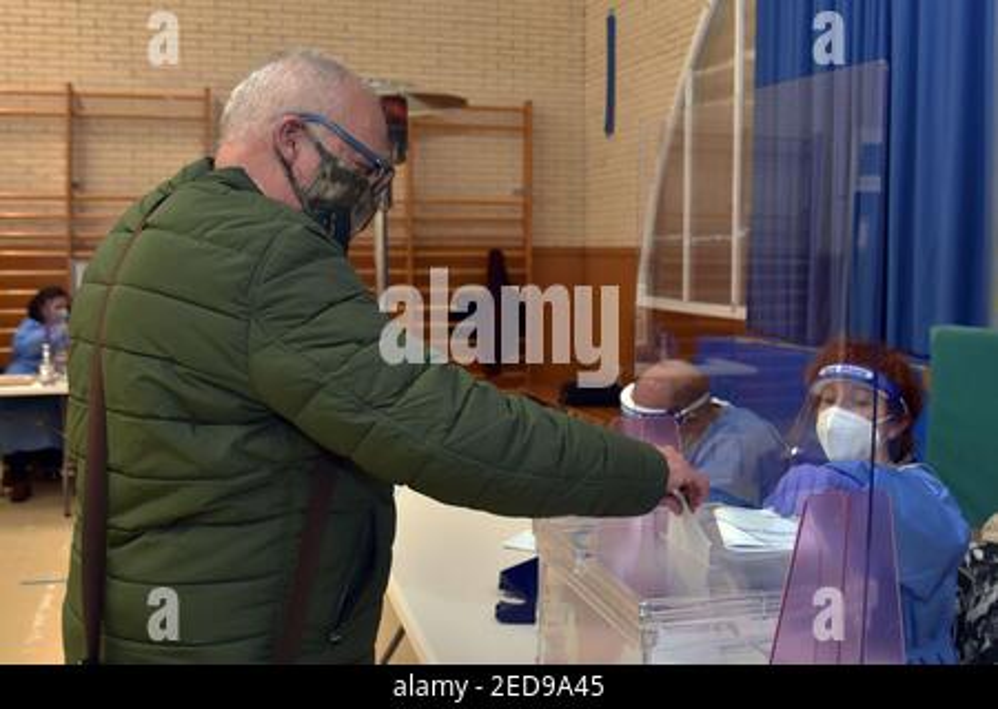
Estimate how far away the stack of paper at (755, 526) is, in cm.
142.6
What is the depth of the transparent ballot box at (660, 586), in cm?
135.2
